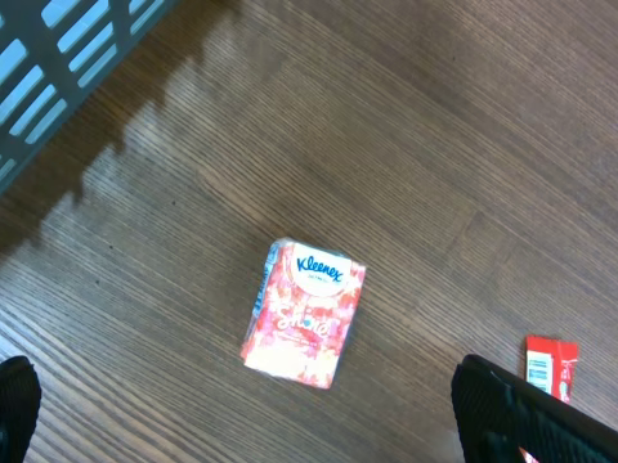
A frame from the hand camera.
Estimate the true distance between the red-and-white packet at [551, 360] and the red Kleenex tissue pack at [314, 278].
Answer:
Approx. 19.0 centimeters
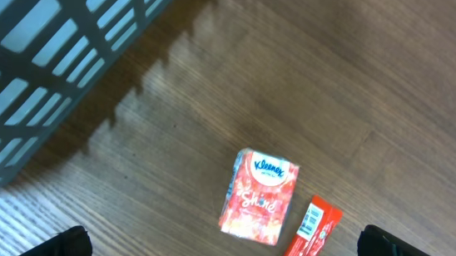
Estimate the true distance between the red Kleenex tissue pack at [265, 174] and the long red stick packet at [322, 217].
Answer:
Approx. 8.6 centimeters
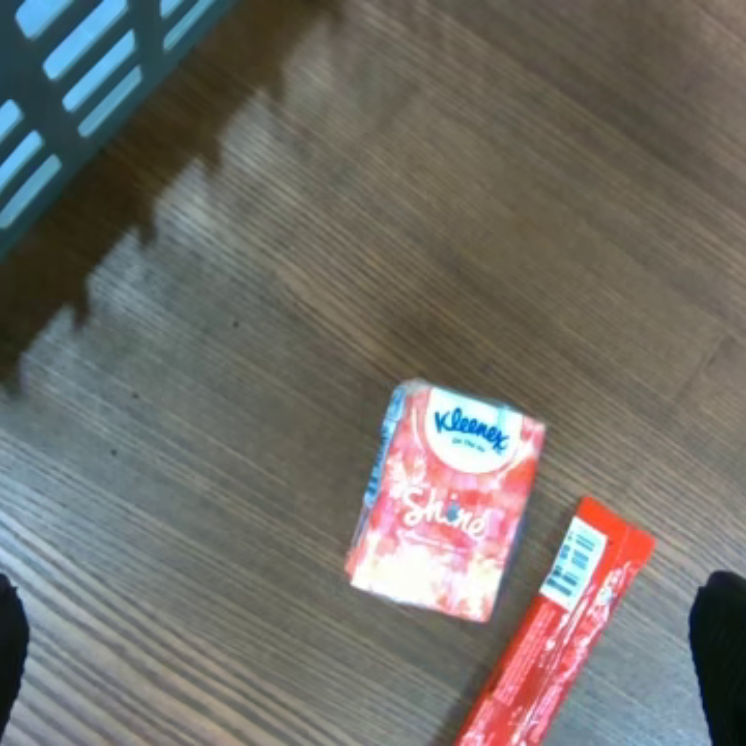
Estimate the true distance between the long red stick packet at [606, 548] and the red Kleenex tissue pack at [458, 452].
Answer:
Approx. 8.5 centimeters
